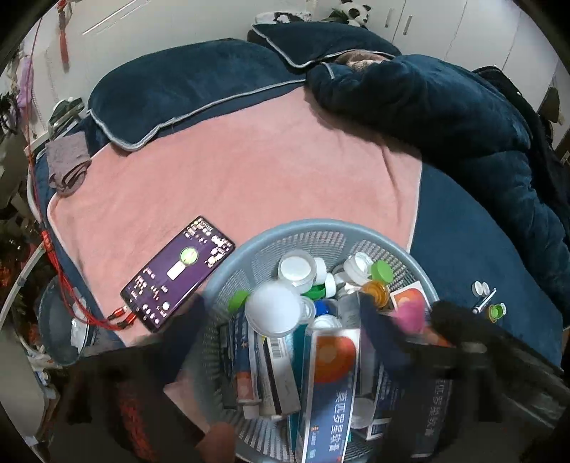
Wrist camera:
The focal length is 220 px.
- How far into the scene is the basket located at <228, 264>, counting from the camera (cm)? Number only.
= 19.0
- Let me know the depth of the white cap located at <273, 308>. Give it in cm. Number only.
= 16.7
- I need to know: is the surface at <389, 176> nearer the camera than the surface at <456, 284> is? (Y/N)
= N
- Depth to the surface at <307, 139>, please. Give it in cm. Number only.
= 44.7
